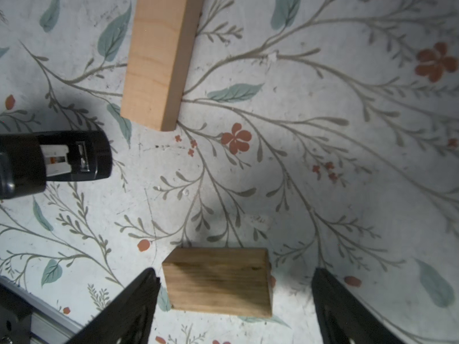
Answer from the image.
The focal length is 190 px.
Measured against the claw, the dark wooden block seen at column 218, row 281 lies left.
